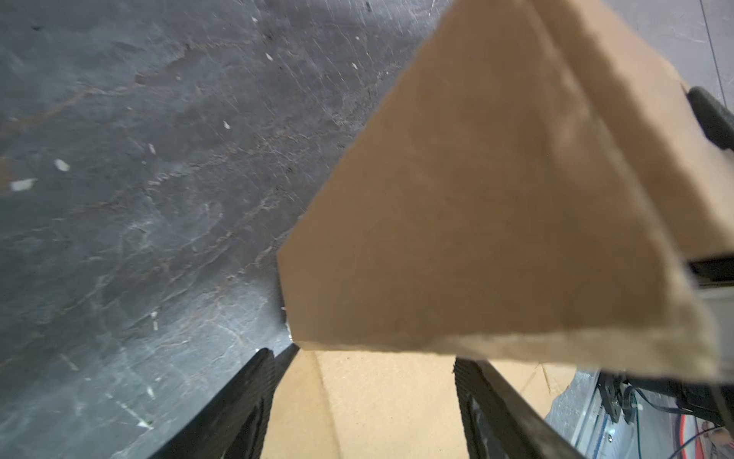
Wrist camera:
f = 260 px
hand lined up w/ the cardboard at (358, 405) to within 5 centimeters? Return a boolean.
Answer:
false
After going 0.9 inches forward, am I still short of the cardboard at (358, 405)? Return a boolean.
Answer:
true
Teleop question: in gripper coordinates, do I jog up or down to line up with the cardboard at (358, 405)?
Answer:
down
